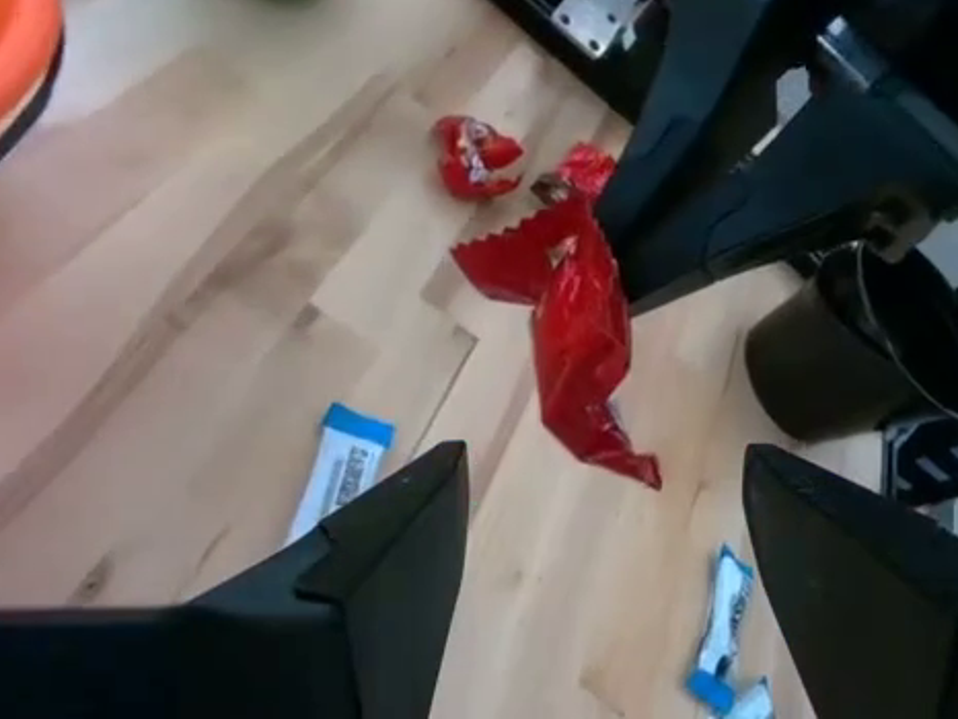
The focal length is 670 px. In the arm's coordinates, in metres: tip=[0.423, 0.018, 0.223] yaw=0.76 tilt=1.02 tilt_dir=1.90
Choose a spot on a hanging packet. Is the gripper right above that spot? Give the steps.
Hanging packet: pixel (574, 339)
Spot straight below the gripper: (272, 637)
Error right in the image ~ -0.003 m
Error up in the image ~ 0.025 m
Image right, in the arm's axes = (cos(yaw), sin(yaw)) = (cos(0.76), sin(0.76)) = (0.725, 0.689)
Image up, in the arm's axes = (-sin(yaw), cos(yaw)) = (-0.689, 0.725)
Move = error right * image right + error up * image up = -0.003 * (0.725, 0.689) + 0.025 * (-0.689, 0.725) = (-0.019, 0.016) m
Goal = tip + move = (0.423, 0.018) + (-0.019, 0.016) = (0.404, 0.034) m
Length of the move = sqrt((-0.019)**2 + 0.016**2) = 0.025 m
Lined up (within 0.02 m)? 0.025 >= 0.02, so no
